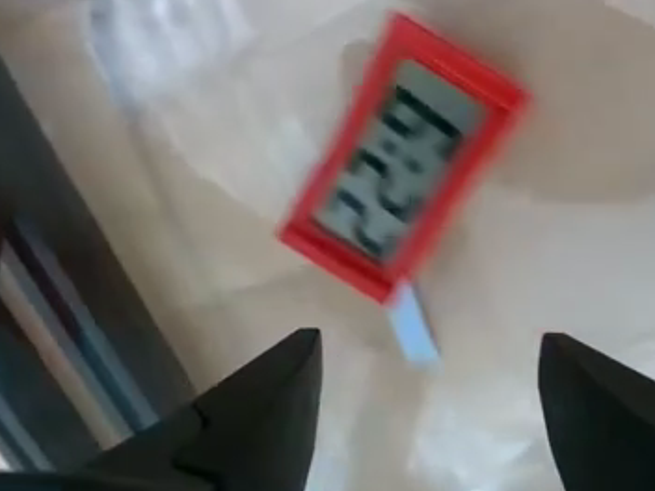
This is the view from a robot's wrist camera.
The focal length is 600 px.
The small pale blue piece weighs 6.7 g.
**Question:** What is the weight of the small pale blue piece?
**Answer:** 6.7 g

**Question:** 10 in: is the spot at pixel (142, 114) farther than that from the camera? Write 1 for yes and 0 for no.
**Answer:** 0

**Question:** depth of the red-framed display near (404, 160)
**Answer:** About 5.5 in.

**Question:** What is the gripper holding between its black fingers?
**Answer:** Nothing

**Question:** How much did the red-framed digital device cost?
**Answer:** Can't tell from the photo

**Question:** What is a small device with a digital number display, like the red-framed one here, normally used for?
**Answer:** It is normally used to show a reading, such as the time.

